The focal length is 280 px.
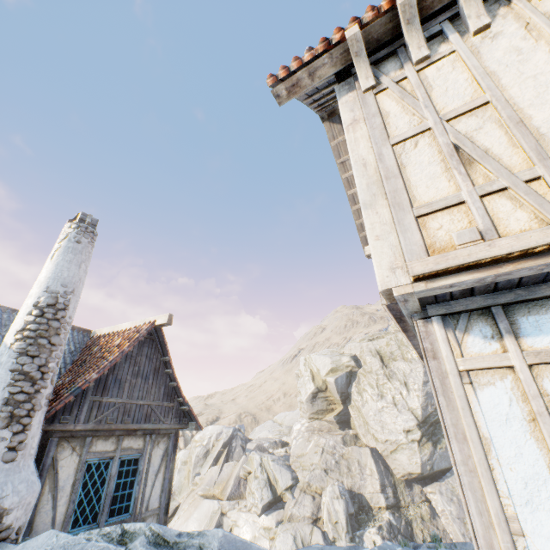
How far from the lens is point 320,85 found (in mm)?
4453

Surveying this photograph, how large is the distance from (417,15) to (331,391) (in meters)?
36.1

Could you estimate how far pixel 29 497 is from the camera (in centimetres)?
477

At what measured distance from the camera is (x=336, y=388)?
32938 mm

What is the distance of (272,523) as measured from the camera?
23812 mm

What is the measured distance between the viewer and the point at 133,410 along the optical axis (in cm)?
745

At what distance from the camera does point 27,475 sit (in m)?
4.86

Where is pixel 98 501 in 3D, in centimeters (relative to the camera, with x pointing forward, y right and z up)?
(636, -408, -523)

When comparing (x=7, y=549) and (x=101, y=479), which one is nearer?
(x=7, y=549)

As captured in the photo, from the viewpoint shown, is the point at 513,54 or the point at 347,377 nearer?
the point at 513,54

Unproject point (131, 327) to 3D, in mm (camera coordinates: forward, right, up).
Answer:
(8773, -4565, -1686)

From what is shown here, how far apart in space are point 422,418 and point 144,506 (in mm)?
27545

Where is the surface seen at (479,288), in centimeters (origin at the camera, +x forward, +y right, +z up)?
(215, 161, -10)

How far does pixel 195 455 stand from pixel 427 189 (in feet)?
127

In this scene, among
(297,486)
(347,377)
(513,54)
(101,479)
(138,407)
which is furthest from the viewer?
(347,377)

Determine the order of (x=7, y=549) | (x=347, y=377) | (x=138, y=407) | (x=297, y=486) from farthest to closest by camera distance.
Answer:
(x=347, y=377)
(x=297, y=486)
(x=138, y=407)
(x=7, y=549)

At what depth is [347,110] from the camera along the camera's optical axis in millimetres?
3330

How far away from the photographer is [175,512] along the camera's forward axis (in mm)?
26984

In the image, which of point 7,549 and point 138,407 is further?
point 138,407

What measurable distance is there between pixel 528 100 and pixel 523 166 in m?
0.64

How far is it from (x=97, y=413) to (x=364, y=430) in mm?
30495

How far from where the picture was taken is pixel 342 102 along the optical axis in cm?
344

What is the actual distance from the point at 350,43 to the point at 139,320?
28.6ft
